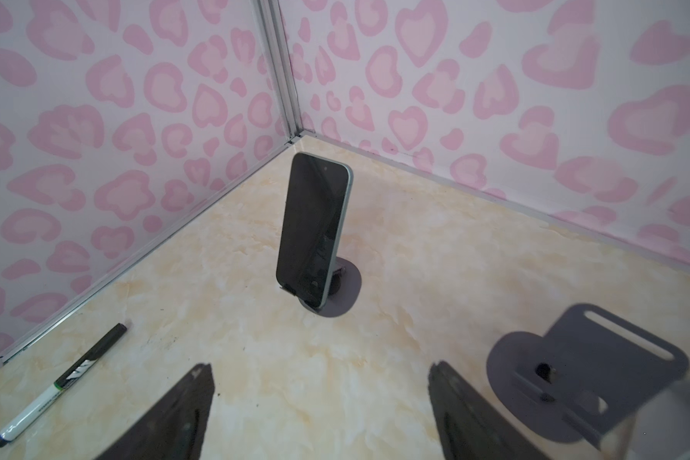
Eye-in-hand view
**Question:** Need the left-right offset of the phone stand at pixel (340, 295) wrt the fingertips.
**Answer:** 2.7 cm right.

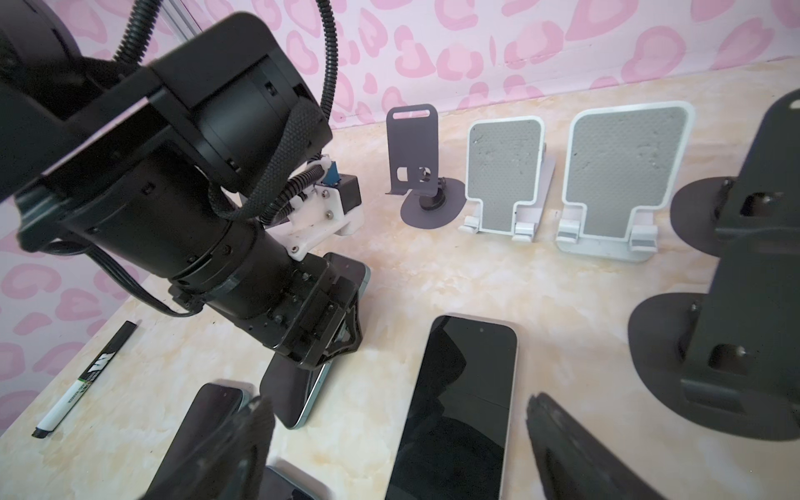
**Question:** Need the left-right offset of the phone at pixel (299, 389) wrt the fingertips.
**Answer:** 9.1 cm left.

